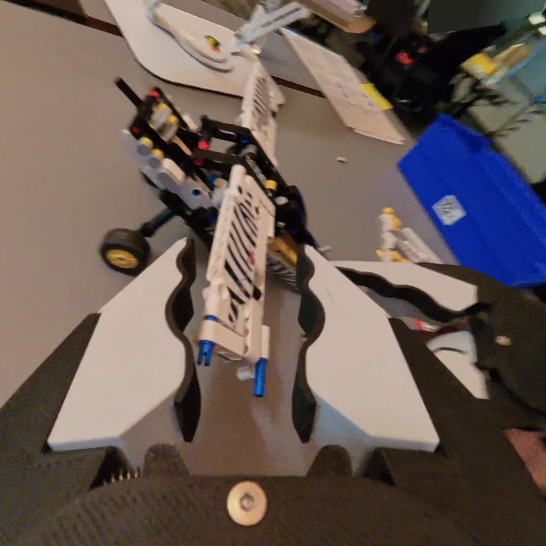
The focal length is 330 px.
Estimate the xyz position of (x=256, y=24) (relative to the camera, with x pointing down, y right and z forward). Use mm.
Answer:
(-337, -25, 454)

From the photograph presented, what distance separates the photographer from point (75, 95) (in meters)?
0.27

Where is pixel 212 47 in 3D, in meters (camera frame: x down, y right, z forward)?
(-0.293, -0.081, 0.431)

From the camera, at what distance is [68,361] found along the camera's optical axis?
0.07 metres

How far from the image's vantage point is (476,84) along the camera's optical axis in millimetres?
3560

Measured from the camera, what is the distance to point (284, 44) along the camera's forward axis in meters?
0.64

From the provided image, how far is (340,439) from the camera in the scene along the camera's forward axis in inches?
2.70

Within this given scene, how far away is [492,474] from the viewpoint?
0.197 feet

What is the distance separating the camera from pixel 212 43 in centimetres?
43.4

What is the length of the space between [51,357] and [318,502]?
66mm

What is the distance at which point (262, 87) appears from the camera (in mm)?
270

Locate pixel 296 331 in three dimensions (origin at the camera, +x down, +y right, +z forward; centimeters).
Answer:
(4.9, 1.8, 27.8)

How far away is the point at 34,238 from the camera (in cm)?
19.3

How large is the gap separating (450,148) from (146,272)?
1.935 ft

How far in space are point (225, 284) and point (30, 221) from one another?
15.1 cm
